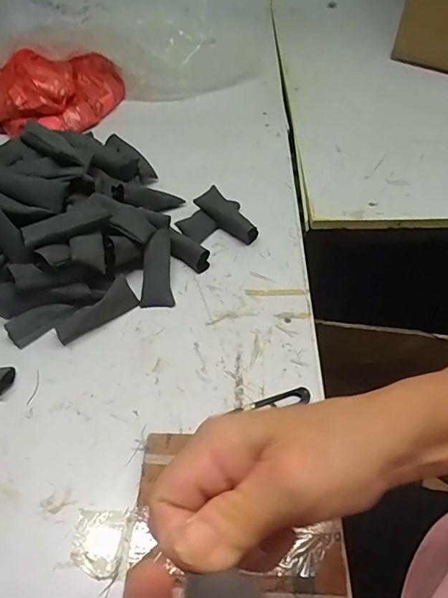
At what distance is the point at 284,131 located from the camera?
0.801 metres

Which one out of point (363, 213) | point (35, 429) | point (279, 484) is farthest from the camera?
point (363, 213)

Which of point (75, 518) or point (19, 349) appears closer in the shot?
point (75, 518)

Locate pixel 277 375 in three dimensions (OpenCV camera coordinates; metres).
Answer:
(0.060, 0.085, 0.486)

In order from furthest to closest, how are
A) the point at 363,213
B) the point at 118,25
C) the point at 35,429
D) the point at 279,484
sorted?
the point at 118,25, the point at 363,213, the point at 35,429, the point at 279,484

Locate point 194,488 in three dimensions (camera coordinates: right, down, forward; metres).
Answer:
(-0.012, 0.076, 0.174)

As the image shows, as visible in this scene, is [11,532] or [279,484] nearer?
[279,484]

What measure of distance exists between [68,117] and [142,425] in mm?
618

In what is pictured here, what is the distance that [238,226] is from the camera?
623mm

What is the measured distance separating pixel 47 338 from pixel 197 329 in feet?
0.585

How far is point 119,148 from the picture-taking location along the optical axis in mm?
718

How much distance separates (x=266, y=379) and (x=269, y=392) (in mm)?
18

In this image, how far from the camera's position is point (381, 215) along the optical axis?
638 mm

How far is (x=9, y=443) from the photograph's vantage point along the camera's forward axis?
44.1 centimetres

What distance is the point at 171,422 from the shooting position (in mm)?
450

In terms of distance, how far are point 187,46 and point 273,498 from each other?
0.893 metres

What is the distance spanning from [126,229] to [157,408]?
0.762 feet

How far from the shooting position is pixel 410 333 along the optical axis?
84.5 centimetres

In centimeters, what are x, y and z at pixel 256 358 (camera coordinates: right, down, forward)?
(3.7, 6.8, 50.0)

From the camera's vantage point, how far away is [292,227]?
0.636m

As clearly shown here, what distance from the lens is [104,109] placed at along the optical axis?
849 mm

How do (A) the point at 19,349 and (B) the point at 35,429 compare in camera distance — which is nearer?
(B) the point at 35,429

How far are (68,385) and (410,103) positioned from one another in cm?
78.4
